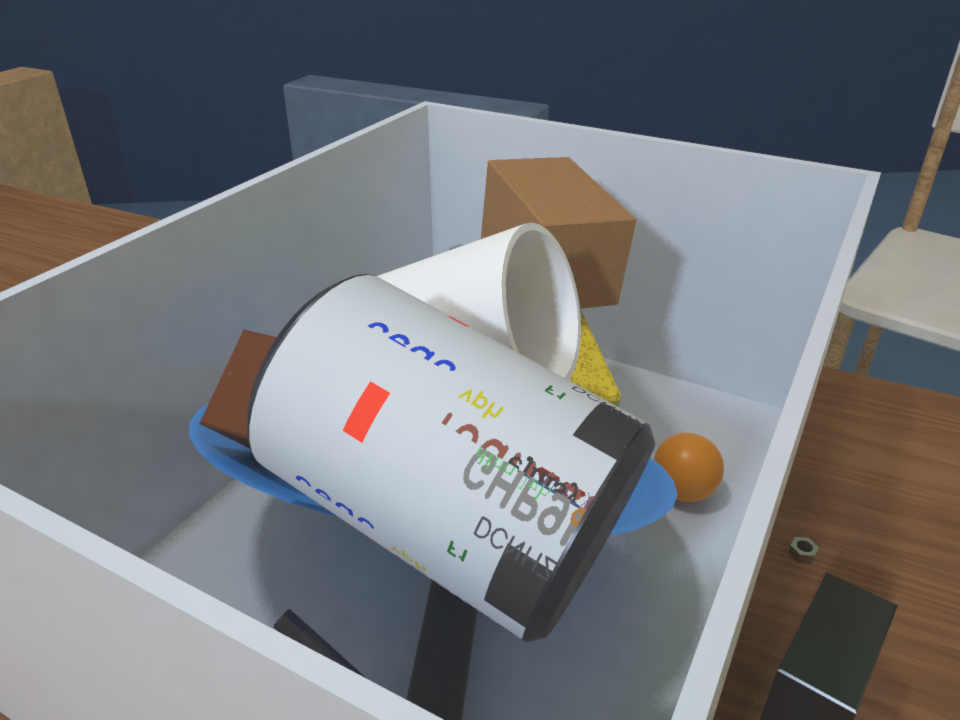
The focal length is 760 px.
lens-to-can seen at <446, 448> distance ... 20.7 cm
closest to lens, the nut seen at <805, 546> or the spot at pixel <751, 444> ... the nut seen at <805, 546>
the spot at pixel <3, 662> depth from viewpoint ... 29.3 cm
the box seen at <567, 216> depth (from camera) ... 37.5 cm
